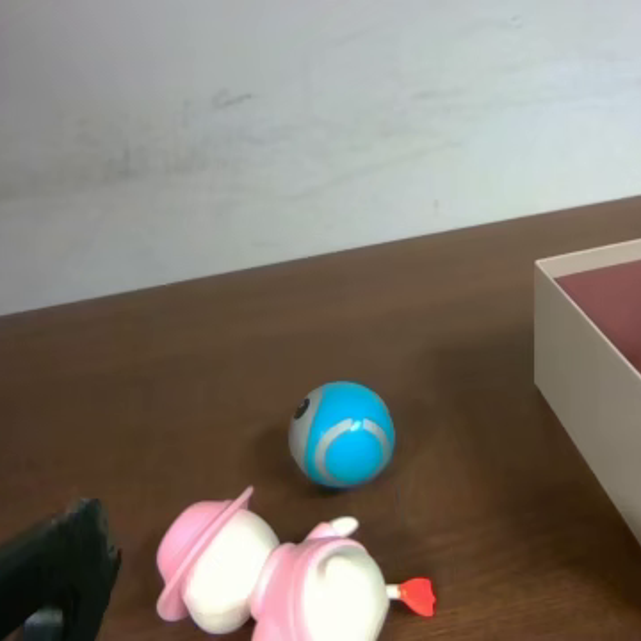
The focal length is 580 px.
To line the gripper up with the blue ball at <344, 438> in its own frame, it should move 3 cm left and 12 cm down.
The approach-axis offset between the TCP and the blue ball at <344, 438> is 17 cm.
